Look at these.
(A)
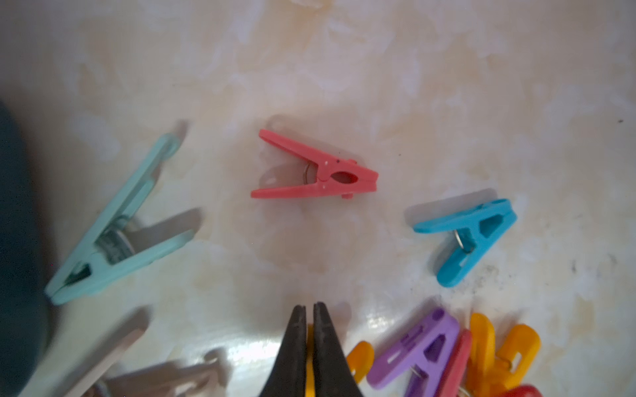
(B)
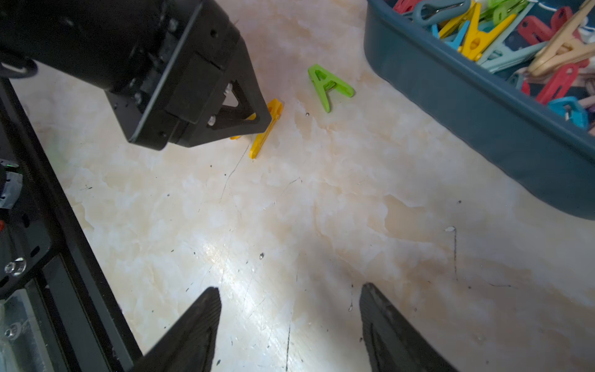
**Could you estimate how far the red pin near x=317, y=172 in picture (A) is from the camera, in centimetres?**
Close to 10.9 centimetres.

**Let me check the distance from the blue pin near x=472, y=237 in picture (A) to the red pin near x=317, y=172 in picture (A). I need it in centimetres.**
roughly 8.0 centimetres

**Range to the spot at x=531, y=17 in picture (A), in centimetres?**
Looks like 11.8 centimetres.

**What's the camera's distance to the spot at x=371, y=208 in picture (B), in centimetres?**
16.9 centimetres, roughly.

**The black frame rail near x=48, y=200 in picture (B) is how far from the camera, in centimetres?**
Close to 22.1 centimetres.

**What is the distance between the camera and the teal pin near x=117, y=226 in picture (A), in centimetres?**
Depth: 10.0 centimetres.

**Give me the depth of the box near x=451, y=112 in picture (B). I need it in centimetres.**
Depth: 15.5 centimetres.

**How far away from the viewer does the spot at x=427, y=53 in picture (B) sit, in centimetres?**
Approximately 13.1 centimetres.

